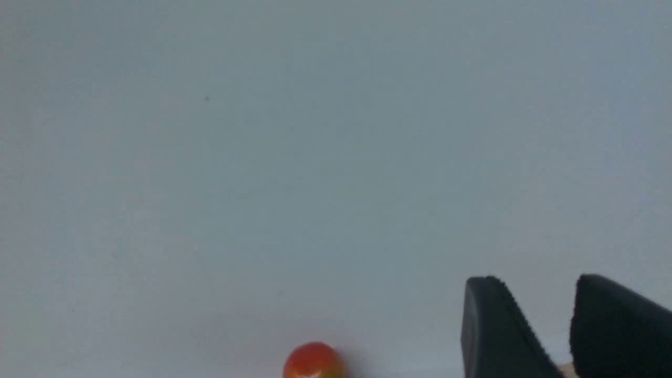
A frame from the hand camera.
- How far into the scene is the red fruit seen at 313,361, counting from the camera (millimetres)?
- 560 mm
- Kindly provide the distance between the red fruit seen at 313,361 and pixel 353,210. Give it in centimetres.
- 18.5 cm
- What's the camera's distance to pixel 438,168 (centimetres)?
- 56.7 cm
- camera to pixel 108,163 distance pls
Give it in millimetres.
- 613 mm
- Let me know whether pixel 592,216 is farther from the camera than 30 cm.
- yep
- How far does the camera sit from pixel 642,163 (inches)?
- 21.6 in
